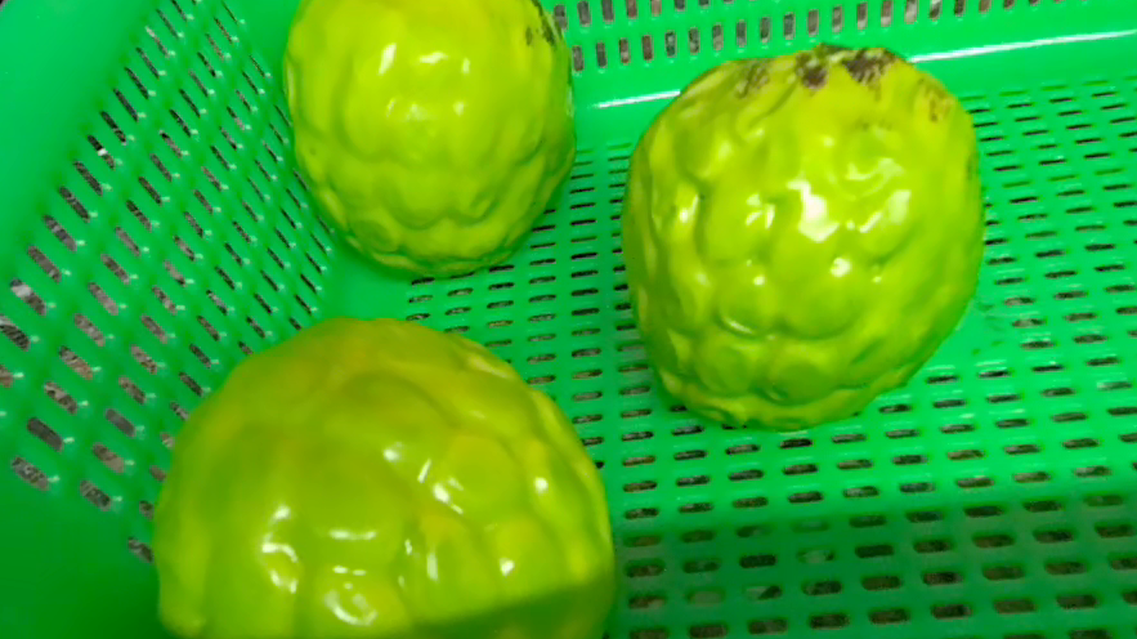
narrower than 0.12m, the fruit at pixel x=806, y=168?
yes
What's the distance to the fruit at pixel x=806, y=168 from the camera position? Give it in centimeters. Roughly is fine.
16
